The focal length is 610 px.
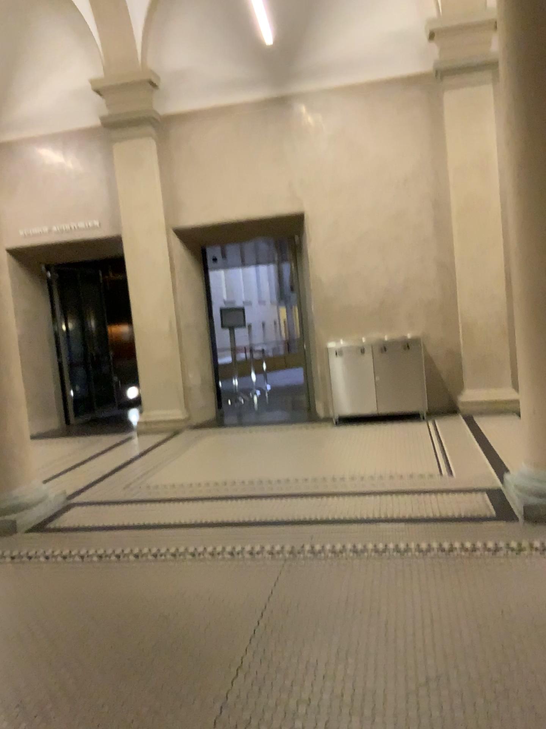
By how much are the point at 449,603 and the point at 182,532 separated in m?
1.98

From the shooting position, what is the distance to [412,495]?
4.54 metres

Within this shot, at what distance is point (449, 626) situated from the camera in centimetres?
268

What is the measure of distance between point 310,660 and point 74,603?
1.41 metres

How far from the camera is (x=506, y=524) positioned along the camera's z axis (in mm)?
3836

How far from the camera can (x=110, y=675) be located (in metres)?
2.55

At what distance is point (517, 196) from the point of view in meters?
3.88

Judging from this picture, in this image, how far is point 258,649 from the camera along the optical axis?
8.68ft

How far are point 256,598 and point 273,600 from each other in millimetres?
99

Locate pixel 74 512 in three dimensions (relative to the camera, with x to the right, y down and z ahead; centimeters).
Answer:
(-154, 121, 473)

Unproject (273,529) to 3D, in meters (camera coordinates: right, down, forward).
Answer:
(0.01, 1.17, 4.12)

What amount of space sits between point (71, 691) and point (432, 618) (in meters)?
1.58

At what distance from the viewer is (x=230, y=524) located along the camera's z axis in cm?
432

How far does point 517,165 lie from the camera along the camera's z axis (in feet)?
12.6

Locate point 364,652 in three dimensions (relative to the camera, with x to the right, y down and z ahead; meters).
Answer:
(0.39, 1.24, 2.55)

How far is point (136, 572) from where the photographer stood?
11.8 ft
